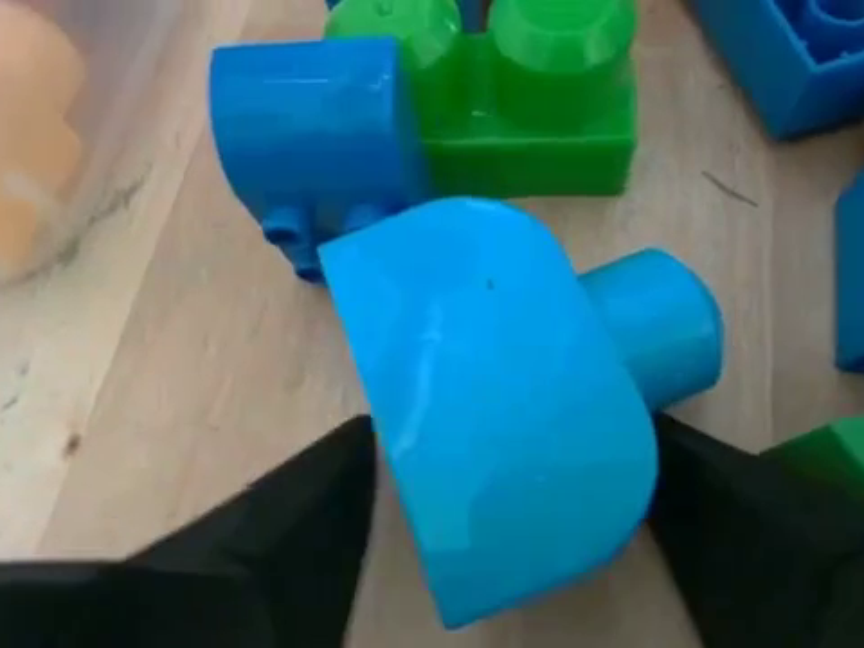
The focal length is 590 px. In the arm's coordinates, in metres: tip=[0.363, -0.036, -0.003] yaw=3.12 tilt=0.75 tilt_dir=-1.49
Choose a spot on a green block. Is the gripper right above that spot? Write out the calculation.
Green block: at (524, 87)
Going straight down, the gripper lands at: (501, 432)
Error right in the picture ≈ 0.007 m
Error up in the picture ≈ 0.062 m
Picture right, in the arm's axes = (cos(yaw), sin(yaw)) = (cos(3.12), sin(3.12)) = (-1.000, 0.022)
Picture up, in the arm's axes = (-sin(yaw), cos(yaw)) = (-0.022, -1.000)
Move = error right × picture right + error up × picture up = 0.007 × (-1.000, 0.022) + 0.062 × (-0.022, -1.000) = (-0.008, -0.062) m
New position = tip + move = (0.363, -0.036) + (-0.008, -0.062) = (0.355, -0.098) m
Distance to move = √((-0.008)² + (-0.062)²) = 0.063 m
Lined up (within 0.02 m)? 0.063 ≥ 0.02, so no
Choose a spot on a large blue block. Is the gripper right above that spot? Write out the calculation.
Large blue block: at (521, 357)
Going straight down, the gripper lands at: (501, 432)
Error right in the picture ≈ 0.003 m
Error up in the picture ≈ 0.005 m
Picture right, in the arm's axes = (cos(yaw), sin(yaw)) = (cos(3.12), sin(3.12)) = (-1.000, 0.022)
Picture up, in the arm's axes = (-sin(yaw), cos(yaw)) = (-0.022, -1.000)
Move = error right × picture right + error up × picture up = 0.003 × (-1.000, 0.022) + 0.005 × (-0.022, -1.000) = (-0.003, -0.005) m
New position = tip + move = (0.363, -0.036) + (-0.003, -0.005) = (0.360, -0.041) m
Distance to move = √((-0.003)² + (-0.005)²) = 0.006 m
Lined up (within 0.02 m)? 0.006 < 0.02, so yes
